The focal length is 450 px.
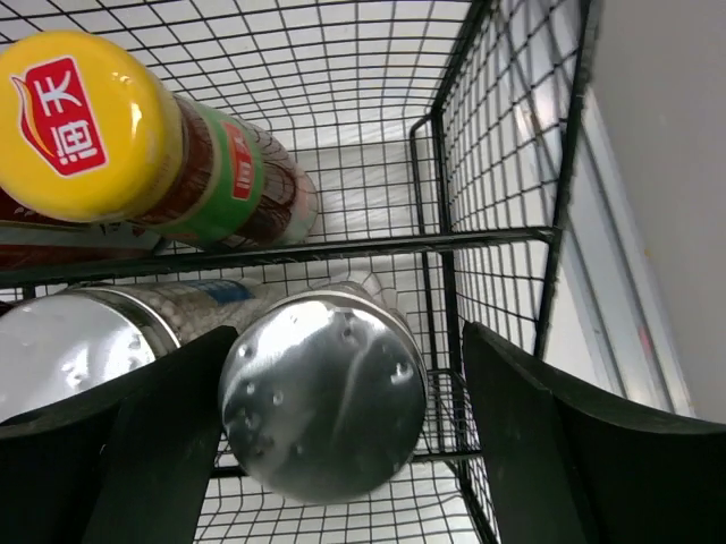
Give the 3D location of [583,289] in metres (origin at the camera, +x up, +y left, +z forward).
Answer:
(-0.010, -0.153, 0.312)

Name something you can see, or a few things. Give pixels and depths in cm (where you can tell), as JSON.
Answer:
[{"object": "silver-capped shaker", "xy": [323, 397], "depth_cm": 11.7}, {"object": "yellow-capped bottle", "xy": [91, 125], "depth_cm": 7.6}, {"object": "wire basket", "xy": [499, 238]}]

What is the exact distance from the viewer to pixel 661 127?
0.292m

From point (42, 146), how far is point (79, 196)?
0.39 inches

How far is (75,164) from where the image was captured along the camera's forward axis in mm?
77

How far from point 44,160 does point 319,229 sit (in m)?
0.224

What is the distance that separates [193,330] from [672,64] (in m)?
0.318

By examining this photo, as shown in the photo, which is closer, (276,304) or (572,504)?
(572,504)

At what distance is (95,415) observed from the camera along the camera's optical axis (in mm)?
76

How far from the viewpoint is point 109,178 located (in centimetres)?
7.8

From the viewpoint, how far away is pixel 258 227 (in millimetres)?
147

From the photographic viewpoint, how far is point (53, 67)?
0.075m

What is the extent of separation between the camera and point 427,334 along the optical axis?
302 millimetres

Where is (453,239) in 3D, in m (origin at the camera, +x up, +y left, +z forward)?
(0.009, -0.022, 0.112)

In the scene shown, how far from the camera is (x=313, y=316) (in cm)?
11.8

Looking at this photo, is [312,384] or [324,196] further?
[324,196]

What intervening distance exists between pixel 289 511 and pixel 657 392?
0.903 feet

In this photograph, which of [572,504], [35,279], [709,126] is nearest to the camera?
[572,504]
